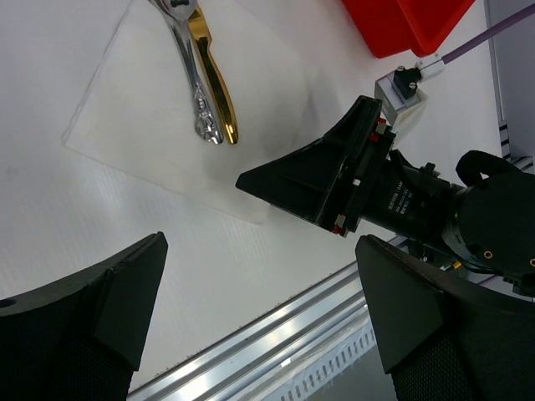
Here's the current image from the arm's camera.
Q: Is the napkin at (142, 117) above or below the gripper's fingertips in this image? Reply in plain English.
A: The napkin at (142, 117) appears above the gripper's fingertips in the image.
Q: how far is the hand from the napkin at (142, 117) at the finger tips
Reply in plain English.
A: The napkin at (142, 117) lies roughly 20.4 centimetres from the fingertips.
